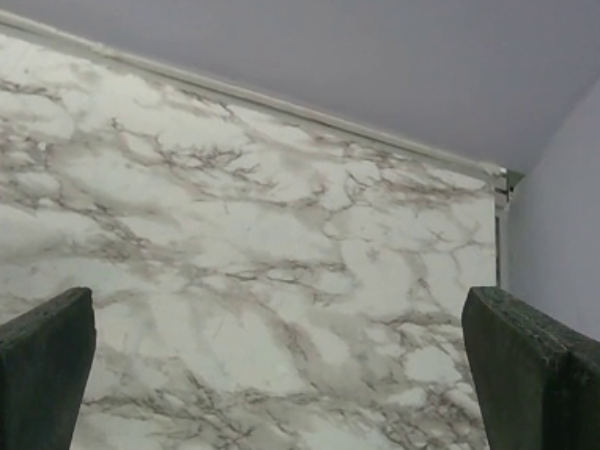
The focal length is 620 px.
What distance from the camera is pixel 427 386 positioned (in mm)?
593

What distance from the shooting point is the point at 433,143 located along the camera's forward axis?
0.797 metres

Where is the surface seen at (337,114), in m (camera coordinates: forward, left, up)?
(0.784, -0.048, 0.140)

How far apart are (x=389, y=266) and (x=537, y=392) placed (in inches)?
22.21

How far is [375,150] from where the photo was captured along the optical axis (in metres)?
0.763

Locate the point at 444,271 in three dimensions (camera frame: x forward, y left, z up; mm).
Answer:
(678, -159, -51)

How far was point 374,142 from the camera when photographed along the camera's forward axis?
30.40 inches

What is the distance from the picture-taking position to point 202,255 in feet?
2.035

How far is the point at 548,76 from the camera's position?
69.2cm

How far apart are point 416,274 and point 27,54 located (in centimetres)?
51.4

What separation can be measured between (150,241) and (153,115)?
0.566 feet

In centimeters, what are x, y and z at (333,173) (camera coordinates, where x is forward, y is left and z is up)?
(72.6, -3.9, 6.0)

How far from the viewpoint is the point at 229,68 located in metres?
0.767

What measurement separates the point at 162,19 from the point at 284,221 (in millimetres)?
285

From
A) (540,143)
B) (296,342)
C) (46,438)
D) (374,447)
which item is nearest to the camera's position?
(46,438)

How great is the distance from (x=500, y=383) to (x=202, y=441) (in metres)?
0.437

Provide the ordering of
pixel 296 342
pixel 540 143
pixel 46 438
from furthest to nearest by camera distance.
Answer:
pixel 540 143 → pixel 296 342 → pixel 46 438

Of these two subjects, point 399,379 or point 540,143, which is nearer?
point 399,379

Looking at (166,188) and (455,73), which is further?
(455,73)

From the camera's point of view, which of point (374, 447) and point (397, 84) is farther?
point (397, 84)

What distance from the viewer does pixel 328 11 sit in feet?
2.235

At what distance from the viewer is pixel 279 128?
747 millimetres

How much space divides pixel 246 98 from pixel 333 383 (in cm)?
37.1
